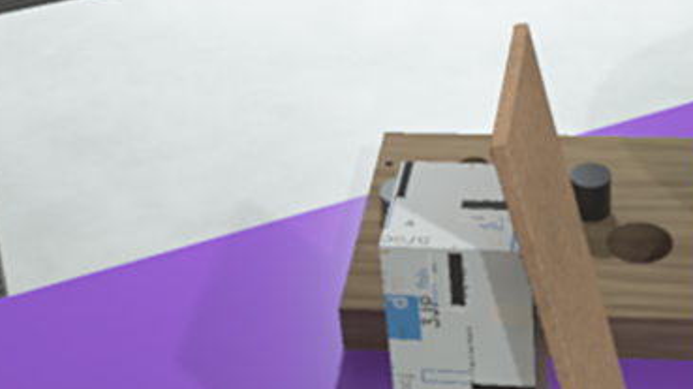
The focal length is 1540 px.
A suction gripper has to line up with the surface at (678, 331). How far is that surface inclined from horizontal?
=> around 90°
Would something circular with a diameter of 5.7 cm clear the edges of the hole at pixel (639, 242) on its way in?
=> no
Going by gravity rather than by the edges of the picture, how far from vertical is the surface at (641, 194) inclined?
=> around 90°
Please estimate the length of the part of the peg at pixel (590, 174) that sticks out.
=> around 2.2 cm
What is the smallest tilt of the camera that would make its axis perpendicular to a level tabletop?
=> around 54°
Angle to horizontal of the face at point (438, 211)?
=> around 0°
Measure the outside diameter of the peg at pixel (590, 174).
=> around 2.1 cm
